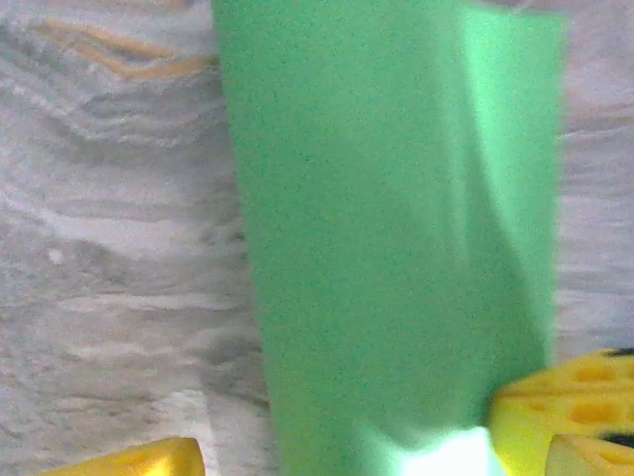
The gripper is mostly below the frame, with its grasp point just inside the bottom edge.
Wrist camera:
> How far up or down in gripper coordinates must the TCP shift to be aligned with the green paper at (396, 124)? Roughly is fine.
6 cm up
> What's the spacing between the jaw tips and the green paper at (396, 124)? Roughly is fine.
7 cm
